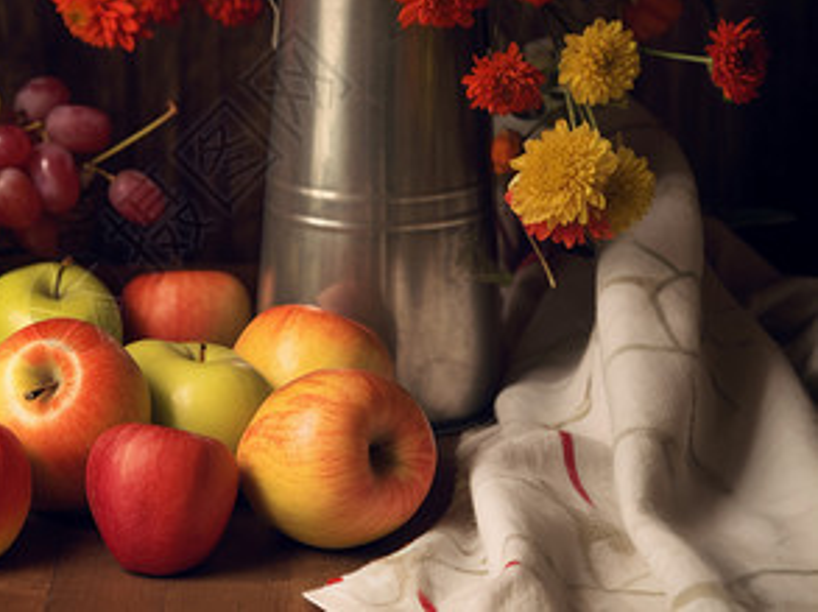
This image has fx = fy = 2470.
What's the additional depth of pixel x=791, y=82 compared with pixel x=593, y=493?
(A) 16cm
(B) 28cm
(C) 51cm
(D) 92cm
(B)
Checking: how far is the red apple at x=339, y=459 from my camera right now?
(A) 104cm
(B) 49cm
(A)
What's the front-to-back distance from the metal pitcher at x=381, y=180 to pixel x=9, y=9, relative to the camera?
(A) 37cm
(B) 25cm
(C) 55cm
(B)
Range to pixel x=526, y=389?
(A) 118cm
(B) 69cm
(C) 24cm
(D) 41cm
(A)
